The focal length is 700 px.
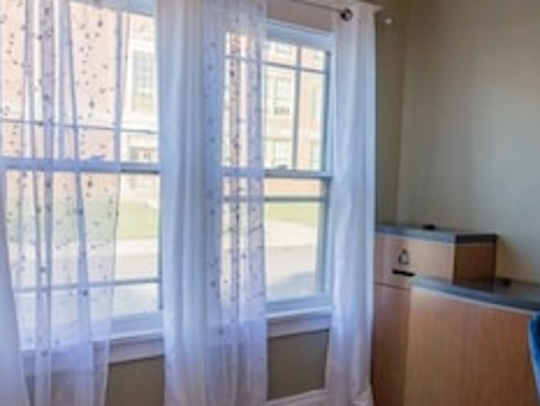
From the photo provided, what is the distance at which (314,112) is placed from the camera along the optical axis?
365cm

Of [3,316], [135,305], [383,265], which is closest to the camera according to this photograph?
[3,316]

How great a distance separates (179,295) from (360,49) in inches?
60.8

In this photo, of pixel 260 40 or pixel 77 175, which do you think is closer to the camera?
pixel 77 175

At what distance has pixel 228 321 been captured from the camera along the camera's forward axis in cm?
319

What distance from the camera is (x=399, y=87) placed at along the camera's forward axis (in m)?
3.96

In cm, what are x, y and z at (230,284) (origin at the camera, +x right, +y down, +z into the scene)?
(-17, 37, 319)

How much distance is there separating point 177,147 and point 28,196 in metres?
0.64

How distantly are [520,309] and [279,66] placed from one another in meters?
1.64

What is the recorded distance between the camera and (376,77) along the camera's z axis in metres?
3.80

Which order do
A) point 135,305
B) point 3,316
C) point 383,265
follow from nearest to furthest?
point 3,316 → point 135,305 → point 383,265

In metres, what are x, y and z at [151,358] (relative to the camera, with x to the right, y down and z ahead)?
(-0.51, 0.69, 3.10)

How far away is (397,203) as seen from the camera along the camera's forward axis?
4.02 meters

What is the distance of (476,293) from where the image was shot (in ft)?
9.64

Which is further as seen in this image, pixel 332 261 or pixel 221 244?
pixel 332 261

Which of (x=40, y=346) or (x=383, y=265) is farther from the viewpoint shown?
(x=383, y=265)

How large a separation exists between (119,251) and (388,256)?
140 centimetres

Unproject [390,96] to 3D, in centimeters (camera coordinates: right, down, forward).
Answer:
(69, -59, 392)

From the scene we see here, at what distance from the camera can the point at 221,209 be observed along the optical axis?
10.3ft

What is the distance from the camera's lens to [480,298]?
2920 mm

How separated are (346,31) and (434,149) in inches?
31.6

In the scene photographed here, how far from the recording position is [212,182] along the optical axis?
3108 mm

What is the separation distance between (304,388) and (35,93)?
6.44ft
